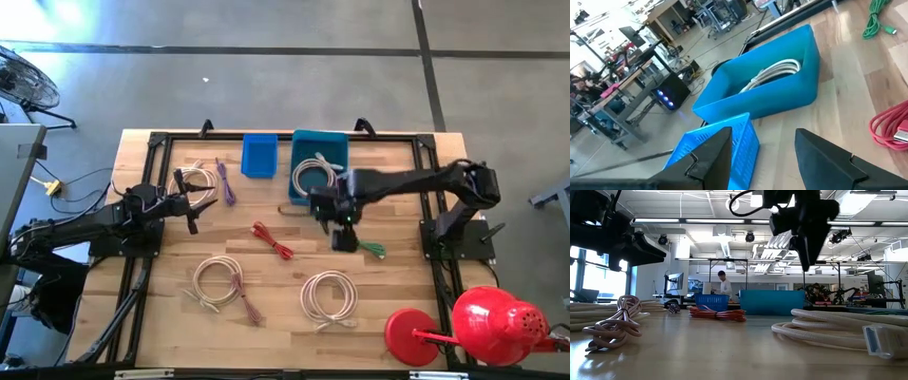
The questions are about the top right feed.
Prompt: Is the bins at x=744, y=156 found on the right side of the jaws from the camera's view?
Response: No

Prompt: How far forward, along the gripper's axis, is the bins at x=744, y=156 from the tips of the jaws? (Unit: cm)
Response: 15

